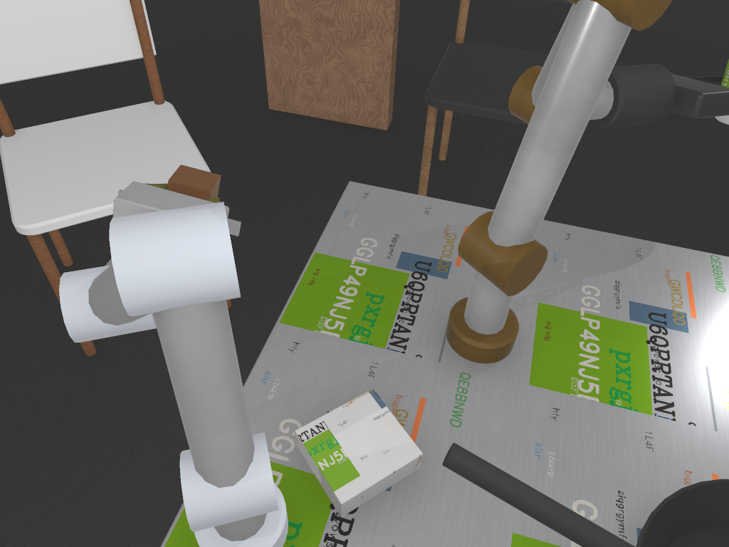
In camera coordinates, the box near 357,451 has a depth of 0.557 metres.
In camera coordinates, the spot at pixel 275,540 has a depth of 0.496 metres.
In camera coordinates, the spot at pixel 203,391 has a depth of 0.387 metres.
In camera coordinates, the spot at pixel 132,475 has a depth of 1.366 metres.
In camera coordinates, the spot at pixel 598,78 has a depth of 0.468 metres.
In camera coordinates, the spot at pixel 132,482 has a depth of 1.355 metres.
The depth of the spot at pixel 11,205 is 1.316 metres.
